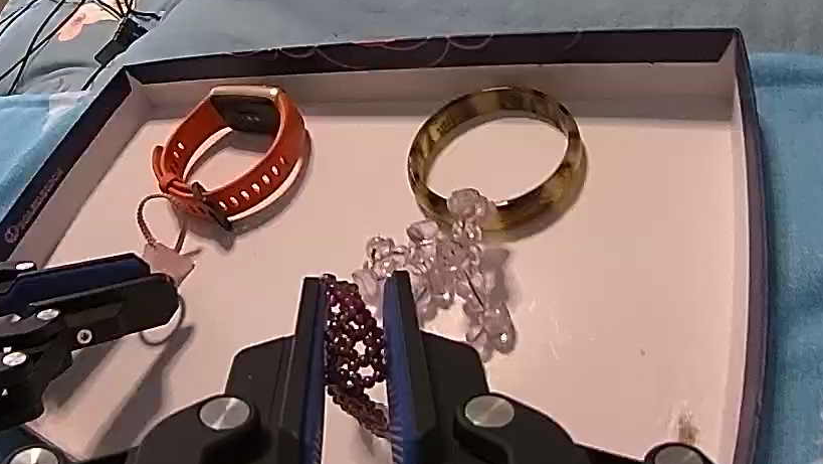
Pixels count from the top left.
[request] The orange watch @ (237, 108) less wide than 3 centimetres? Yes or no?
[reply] no
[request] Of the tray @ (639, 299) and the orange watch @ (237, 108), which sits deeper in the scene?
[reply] orange watch
